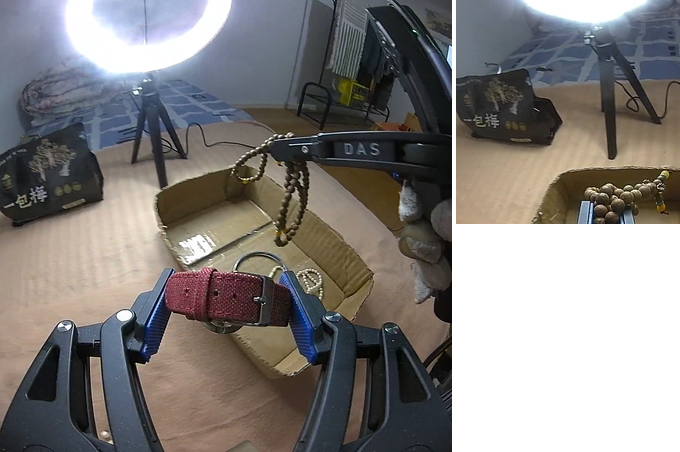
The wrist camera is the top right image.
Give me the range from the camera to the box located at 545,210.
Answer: ~0.257 m
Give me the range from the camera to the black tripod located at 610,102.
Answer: ~0.361 m
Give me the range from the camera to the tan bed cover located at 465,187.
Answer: ~0.407 m
